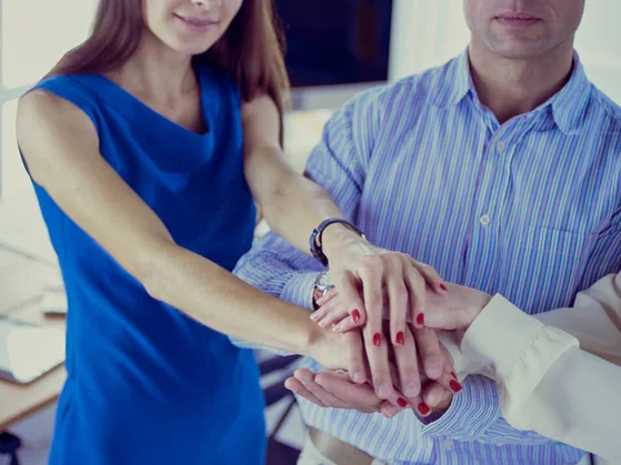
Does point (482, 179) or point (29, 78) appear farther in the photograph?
point (29, 78)

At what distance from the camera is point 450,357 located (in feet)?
3.53

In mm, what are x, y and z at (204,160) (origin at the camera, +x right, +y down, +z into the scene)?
(-180, -123, 1329)

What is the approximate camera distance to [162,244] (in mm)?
1075

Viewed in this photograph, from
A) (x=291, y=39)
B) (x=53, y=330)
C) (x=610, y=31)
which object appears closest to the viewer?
(x=53, y=330)

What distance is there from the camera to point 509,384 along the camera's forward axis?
105 cm

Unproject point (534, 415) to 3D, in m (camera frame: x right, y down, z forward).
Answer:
(0.29, 0.24, 1.03)

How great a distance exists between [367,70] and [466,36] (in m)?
1.12

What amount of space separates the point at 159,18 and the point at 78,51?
146mm

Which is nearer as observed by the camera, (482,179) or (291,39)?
(482,179)

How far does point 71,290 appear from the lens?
1261 millimetres

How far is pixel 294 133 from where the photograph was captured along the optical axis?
9.44ft

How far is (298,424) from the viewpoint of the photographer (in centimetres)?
283

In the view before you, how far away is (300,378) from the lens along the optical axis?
3.31 feet

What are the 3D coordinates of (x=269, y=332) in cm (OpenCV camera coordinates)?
(-6, 13, 105)

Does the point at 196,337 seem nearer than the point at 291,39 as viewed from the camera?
Yes

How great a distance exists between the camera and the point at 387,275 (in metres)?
1.03

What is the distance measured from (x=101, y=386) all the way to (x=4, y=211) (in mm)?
1130

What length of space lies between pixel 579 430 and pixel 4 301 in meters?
1.27

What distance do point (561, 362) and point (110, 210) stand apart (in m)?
0.65

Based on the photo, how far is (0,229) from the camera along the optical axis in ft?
6.81

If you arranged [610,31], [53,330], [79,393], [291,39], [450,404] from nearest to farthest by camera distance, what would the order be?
[450,404]
[79,393]
[53,330]
[291,39]
[610,31]

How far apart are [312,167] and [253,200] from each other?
124mm
